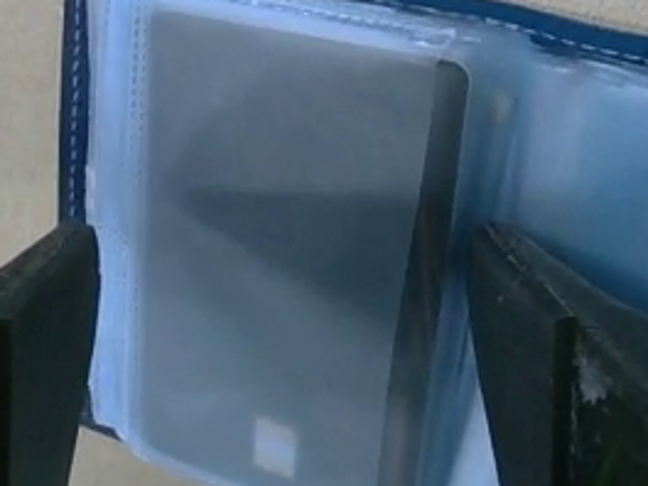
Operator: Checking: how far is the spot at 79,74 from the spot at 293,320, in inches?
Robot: 2.5
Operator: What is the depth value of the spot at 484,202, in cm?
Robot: 14.3
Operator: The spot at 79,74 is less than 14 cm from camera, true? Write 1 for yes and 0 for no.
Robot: 0
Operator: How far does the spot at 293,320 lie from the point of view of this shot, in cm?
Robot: 15.9
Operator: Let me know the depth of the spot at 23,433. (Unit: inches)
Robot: 4.3
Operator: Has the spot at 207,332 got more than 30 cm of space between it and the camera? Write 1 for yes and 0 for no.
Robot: 0
